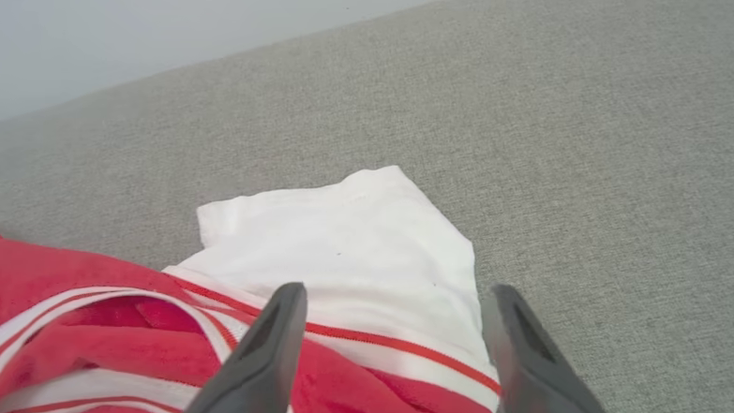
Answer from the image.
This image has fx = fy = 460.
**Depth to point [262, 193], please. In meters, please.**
0.236

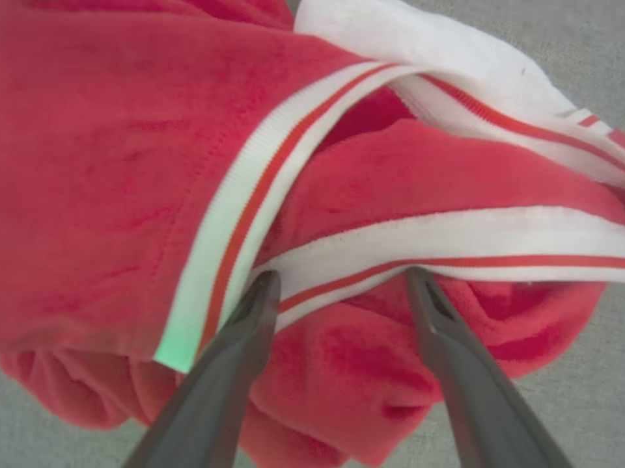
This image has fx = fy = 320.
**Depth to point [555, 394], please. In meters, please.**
0.132

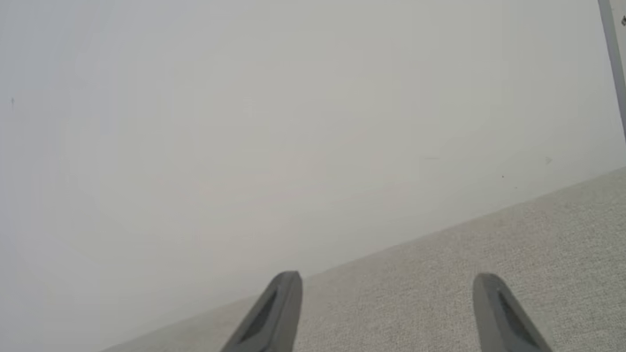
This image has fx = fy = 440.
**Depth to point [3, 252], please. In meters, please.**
0.775

